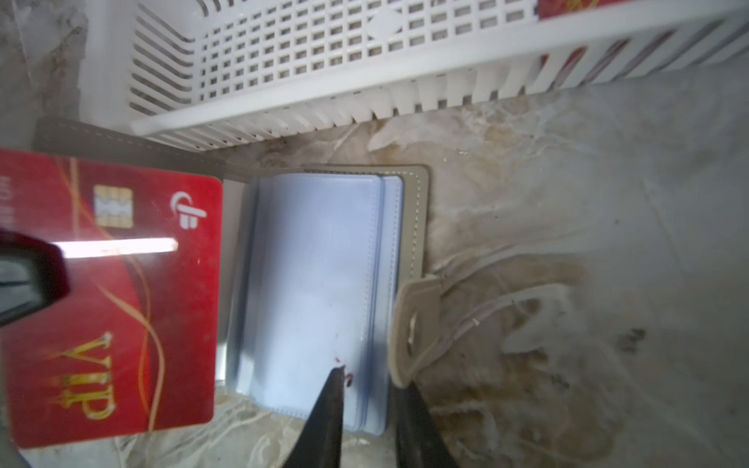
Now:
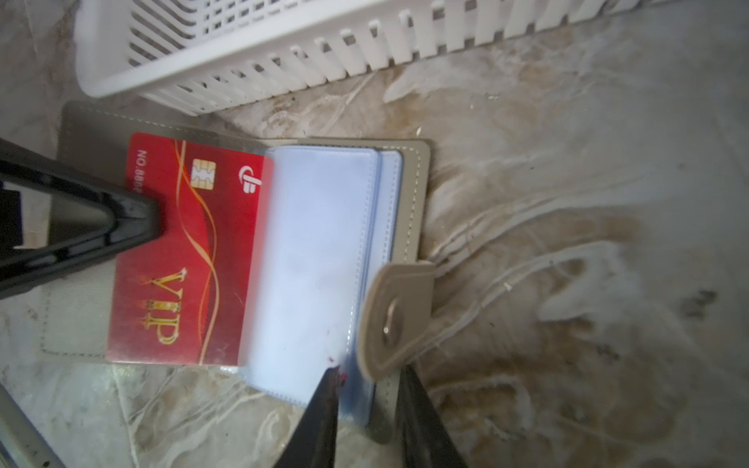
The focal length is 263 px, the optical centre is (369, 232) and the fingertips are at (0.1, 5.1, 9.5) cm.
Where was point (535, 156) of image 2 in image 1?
[499, 207]
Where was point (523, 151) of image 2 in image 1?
[488, 202]
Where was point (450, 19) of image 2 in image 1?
[423, 84]
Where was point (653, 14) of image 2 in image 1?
[594, 91]
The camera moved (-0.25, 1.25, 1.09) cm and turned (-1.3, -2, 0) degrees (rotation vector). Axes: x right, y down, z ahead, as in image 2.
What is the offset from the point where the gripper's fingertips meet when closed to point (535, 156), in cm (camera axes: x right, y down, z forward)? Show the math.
Same point in image 1: (499, 207)
Lens distortion: small
Without the rotation = (499, 207) rotated by (1.3, 2, 0) degrees = (511, 200)
Shift in y = 200 - 156 = 44 px
Pixels from centre = 200 - 232 = -32 px
Depth = (focal length × move down - pixels from centre × move ahead) / shift = (263 × 1.25 - (-32) × 1.09) / 44 = (328.75 - (-34.88)) / 44 = 363.63 / 44 = 8.3 cm
Right of the camera ≈ 5.3 cm
Down from the camera ≈ -2.2 cm
Offset = (right, down, depth) - fingertips = (5.3, -2.2, 8.3) - (0.1, 5.1, 9.5) = (5.2, -7.3, -1.2) cm
Between the fingers? no
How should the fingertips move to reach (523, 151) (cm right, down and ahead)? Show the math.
Same point in image 1: (488, 202)
Lens distortion: small
Without the rotation = (488, 202) rotated by (1.3, 2, 0) degrees = (500, 195)
Shift in y = 195 - 151 = 44 px
Pixels from centre = 195 - 232 = -37 px
Depth = (focal length × move down - pixels from centre × move ahead) / shift = (263 × 1.25 - (-37) × 1.09) / 44 = (328.75 - (-40.33)) / 44 = 369.08 / 44 = 8.4 cm
Right of the camera ≈ 4.9 cm
Down from the camera ≈ -2.4 cm
Offset = (right, down, depth) - fingertips = (4.9, -2.4, 8.4) - (0.1, 5.1, 9.5) = (4.8, -7.5, -1.1) cm
Between the fingers? no
